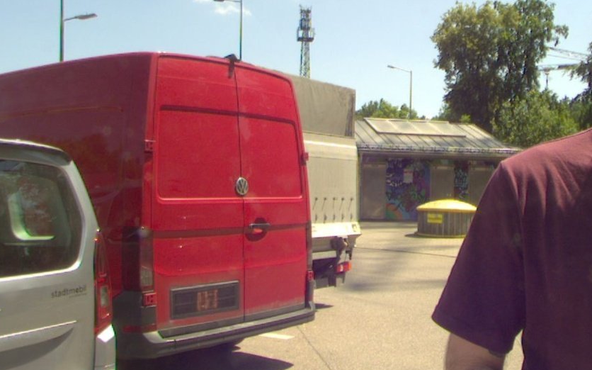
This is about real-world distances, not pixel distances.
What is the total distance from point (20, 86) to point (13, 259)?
2.88 metres

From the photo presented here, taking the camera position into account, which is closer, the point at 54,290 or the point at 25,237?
the point at 54,290

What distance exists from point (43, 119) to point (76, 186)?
2.09m

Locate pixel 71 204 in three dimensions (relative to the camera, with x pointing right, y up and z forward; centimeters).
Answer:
(-130, -11, 397)

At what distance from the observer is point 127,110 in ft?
16.8

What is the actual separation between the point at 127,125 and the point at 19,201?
1.01 m

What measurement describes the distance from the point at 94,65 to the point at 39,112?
0.72 metres

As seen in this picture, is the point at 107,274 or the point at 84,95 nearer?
the point at 107,274

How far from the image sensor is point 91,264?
13.1 ft

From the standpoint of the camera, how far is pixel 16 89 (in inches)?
244

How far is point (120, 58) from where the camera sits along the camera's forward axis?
5.31 metres

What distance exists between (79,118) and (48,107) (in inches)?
18.9

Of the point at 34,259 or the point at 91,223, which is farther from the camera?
the point at 91,223

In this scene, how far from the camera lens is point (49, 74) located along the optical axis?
231 inches

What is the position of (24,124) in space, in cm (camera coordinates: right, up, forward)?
(-235, 49, 600)

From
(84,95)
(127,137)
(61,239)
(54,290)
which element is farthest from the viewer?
(84,95)

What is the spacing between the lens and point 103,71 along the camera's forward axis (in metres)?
5.40

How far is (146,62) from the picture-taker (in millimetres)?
5121

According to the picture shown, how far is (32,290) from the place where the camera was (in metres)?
3.63

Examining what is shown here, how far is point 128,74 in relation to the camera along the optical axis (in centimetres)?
519

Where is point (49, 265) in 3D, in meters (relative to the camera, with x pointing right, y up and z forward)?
(-1.36, -0.41, 3.79)

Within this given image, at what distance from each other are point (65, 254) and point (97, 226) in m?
0.31

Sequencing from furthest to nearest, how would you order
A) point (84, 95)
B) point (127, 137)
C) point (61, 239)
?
point (84, 95) → point (127, 137) → point (61, 239)
